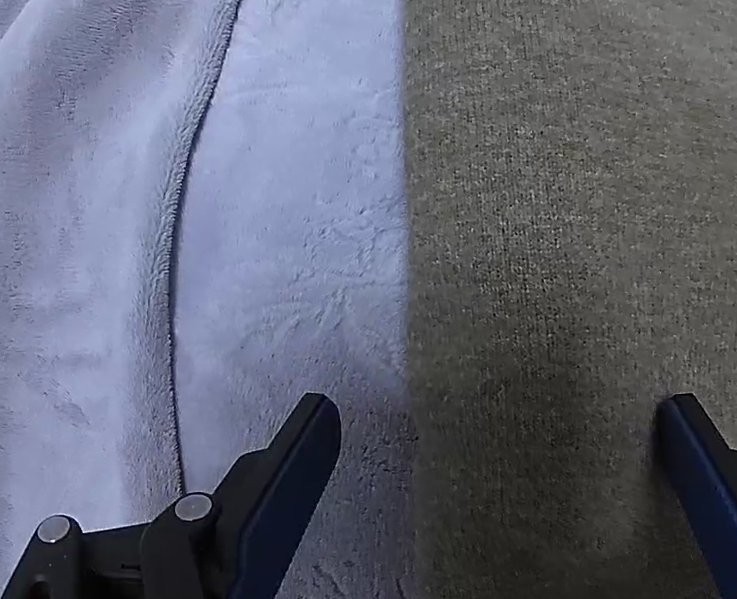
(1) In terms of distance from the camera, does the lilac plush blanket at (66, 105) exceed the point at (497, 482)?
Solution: yes
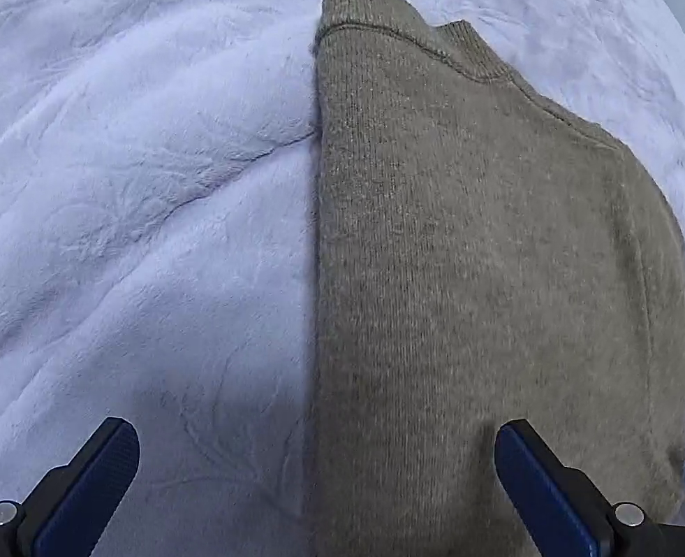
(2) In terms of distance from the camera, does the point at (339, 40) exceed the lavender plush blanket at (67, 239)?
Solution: yes
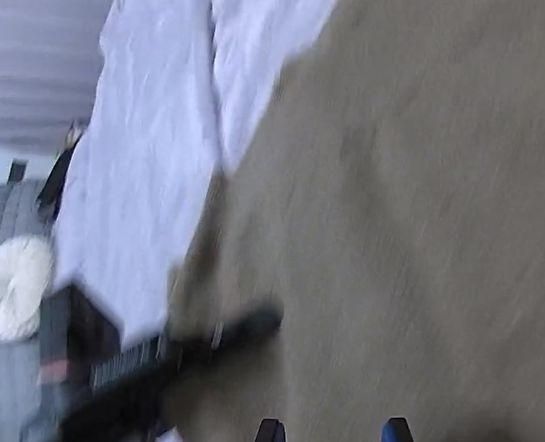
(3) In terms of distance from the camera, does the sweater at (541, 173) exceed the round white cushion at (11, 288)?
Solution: no
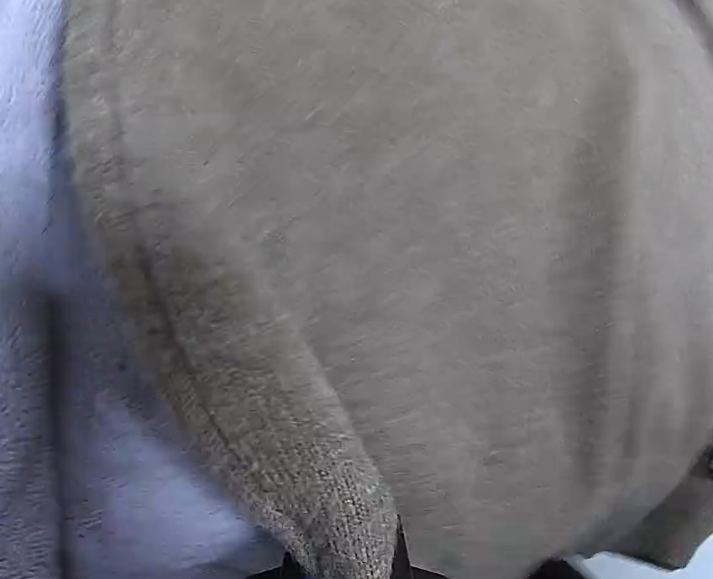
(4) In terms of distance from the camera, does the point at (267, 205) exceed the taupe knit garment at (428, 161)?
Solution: no
